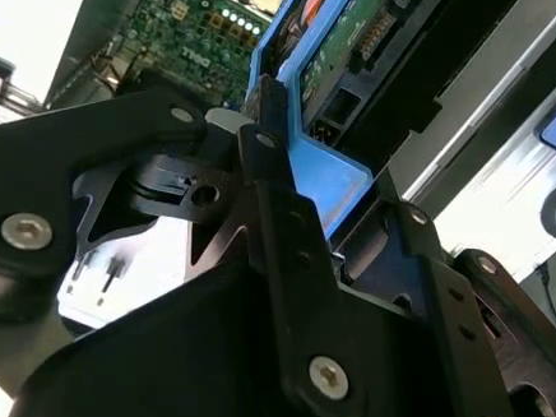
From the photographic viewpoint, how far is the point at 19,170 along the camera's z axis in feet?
0.245

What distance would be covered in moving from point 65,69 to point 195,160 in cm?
26.5

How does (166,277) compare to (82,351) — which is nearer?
(82,351)

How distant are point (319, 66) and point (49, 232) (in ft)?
0.317

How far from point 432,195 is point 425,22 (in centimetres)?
22.6

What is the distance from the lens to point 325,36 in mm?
146

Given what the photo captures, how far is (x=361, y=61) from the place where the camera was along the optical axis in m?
0.124

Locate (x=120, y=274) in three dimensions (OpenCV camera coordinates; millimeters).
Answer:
(-181, 76, 588)

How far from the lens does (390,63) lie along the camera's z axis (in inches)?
4.80

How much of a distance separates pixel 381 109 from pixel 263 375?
83 millimetres

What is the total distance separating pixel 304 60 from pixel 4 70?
23.2cm

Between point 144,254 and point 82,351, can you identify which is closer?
point 82,351

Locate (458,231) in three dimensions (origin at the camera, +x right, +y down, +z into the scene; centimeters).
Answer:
(20.1, 2.5, 56.4)

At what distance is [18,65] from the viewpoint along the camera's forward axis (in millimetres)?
300

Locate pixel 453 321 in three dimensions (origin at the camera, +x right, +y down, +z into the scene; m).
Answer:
(0.030, 0.019, 0.088)

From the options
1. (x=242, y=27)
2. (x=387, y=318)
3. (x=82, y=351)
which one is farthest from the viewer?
(x=242, y=27)

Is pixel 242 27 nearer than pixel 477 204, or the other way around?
pixel 242 27

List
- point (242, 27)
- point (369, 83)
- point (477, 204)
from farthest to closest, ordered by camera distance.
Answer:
point (477, 204)
point (242, 27)
point (369, 83)

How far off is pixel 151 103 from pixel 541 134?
469mm

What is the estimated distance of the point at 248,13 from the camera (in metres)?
0.415

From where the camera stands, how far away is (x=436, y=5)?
0.371ft

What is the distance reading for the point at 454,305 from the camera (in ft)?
0.303

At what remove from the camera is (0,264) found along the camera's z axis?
62 mm
